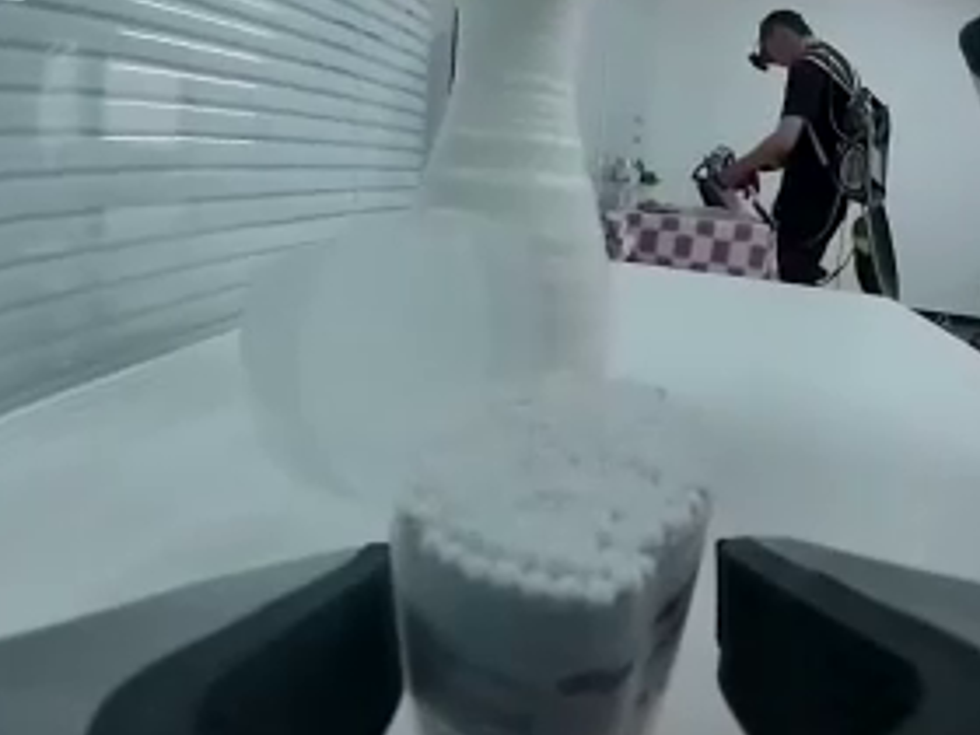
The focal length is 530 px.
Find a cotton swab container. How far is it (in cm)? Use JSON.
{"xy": [547, 537], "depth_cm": 6.5}
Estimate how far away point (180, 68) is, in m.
0.28
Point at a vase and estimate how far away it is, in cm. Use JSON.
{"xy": [509, 159], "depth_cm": 19.0}
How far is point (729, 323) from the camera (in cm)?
48.7
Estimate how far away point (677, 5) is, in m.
3.54
